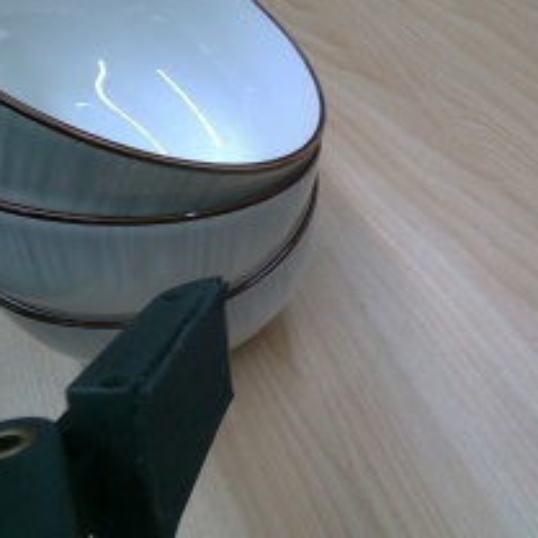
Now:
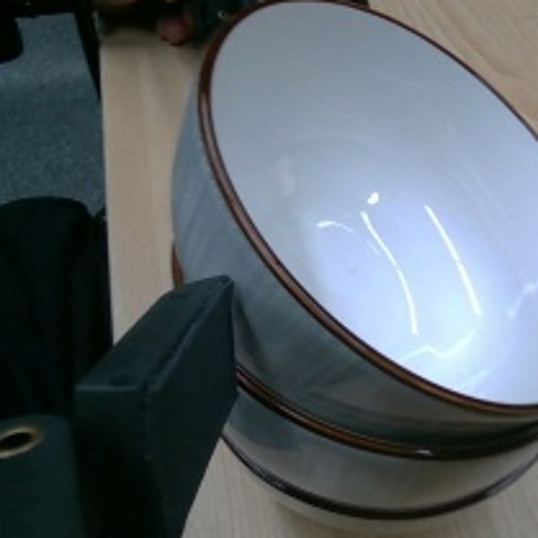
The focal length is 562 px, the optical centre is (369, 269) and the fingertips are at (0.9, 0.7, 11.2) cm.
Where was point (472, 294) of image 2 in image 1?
[214, 135]
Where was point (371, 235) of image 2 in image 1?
[107, 105]
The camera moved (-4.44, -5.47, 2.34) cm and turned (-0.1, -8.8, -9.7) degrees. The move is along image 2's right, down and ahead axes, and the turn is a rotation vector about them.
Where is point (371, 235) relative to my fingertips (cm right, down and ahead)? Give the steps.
Same point in image 1: (107, 105)
Lens distortion: small
With the camera's turn undone = (107, 105) rotated by (0.1, 8.8, 9.7) degrees = (234, 80)
Parallax in y = 80 − 235 = -155 px
Pixels from centre = 80 − 269 = -189 px
Depth = (focal length × move down − pixels from centre × move ahead) / parallax = (562 × (-5.47) − (-189) × 2.34) / (-155) = (-3074.14 − (-442.26)) / (-155) = -2631.88 / (-155) = 17.0 cm
Right of the camera = (x − centre x) × depth / focal length = (371 − 369) × 17.0 / 562 = 0.1 cm
Down from the camera = (y − centre y) × depth / focal length = (235 − 269) × 17.0 / 562 = -1.0 cm
Offset = (right, down, depth) − fingertips = (0.1, -1.0, 17.0) − (0.9, 0.7, 11.2) = (-0.8, -1.7, 5.8) cm
Between the fingers? no
